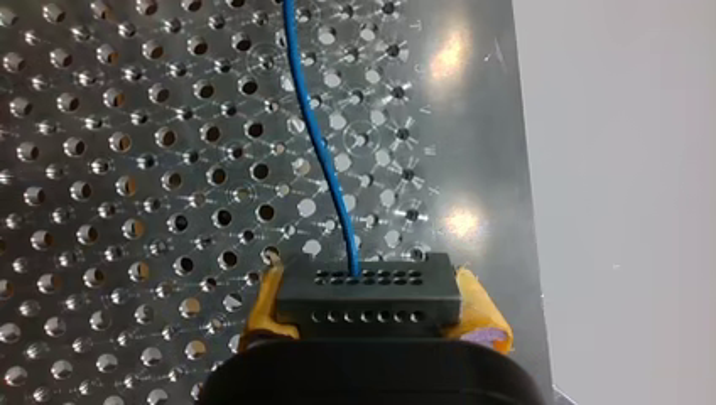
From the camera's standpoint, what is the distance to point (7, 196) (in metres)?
0.228

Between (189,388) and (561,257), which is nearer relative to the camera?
(189,388)

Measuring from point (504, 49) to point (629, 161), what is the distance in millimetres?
86

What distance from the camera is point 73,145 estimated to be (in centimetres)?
23.1

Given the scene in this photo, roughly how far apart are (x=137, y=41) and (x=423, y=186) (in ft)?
0.485

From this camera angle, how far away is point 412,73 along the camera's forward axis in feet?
0.808

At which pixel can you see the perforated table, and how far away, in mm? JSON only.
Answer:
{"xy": [127, 169], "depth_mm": 234}

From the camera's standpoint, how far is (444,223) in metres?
0.251

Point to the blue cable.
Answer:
[323, 152]

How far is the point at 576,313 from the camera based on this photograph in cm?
26.2

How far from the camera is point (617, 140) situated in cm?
26.1

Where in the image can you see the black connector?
(368,296)

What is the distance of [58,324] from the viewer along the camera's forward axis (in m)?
0.233

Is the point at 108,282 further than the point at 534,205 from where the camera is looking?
No

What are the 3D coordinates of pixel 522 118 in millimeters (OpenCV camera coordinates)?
(81, -49, 254)

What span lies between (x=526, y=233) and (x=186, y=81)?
17.9cm

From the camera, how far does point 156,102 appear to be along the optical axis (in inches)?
9.21

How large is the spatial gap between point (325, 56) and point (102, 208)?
0.408 feet

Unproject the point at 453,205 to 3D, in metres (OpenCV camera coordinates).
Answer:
(0.046, -0.006, 0.251)
